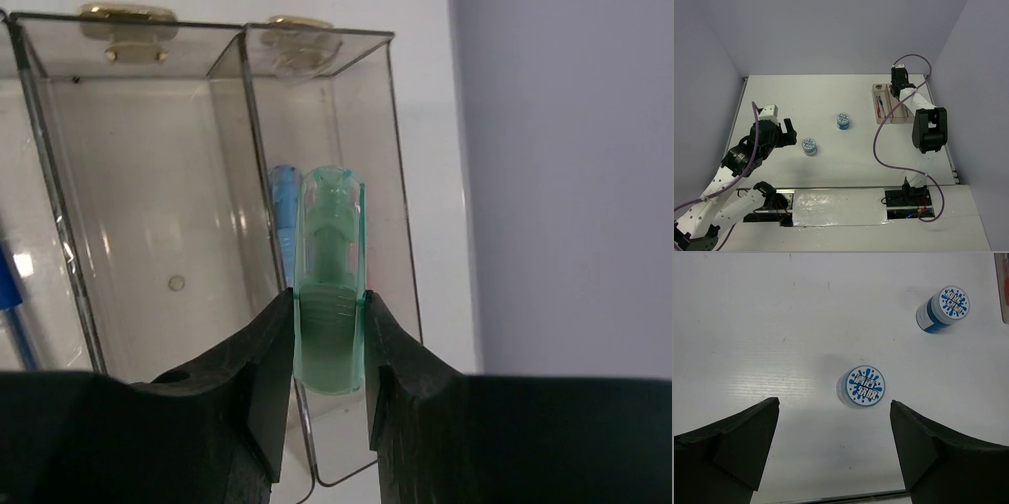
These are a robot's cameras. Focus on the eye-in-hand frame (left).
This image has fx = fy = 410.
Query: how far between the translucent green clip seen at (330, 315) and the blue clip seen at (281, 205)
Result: Around 0.12 meters.
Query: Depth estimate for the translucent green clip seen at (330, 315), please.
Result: Around 0.14 meters.
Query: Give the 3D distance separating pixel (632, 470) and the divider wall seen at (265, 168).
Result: Around 0.24 meters.
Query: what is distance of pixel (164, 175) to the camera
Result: Around 0.22 meters.
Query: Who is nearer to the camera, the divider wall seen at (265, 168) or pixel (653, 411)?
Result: Pixel (653, 411).
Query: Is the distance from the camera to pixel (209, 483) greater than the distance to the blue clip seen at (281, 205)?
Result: No.
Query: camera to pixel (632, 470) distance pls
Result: Around 0.03 meters.
